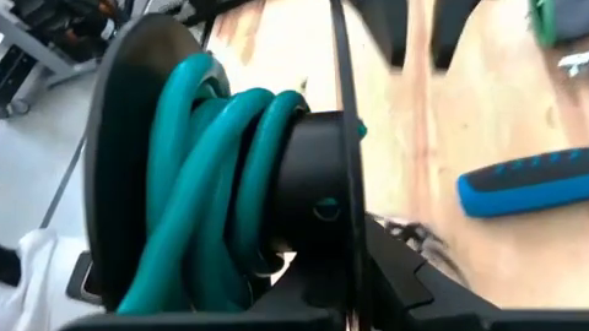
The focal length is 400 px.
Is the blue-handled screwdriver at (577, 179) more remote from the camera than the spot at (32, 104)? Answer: No
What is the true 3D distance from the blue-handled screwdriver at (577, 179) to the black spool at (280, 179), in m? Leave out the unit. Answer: 0.214
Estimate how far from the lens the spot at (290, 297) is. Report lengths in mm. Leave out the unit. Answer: 61
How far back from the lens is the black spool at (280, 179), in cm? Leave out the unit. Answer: 9.1
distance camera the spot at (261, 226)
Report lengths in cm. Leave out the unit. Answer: 9.0
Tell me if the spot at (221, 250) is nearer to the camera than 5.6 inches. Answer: Yes
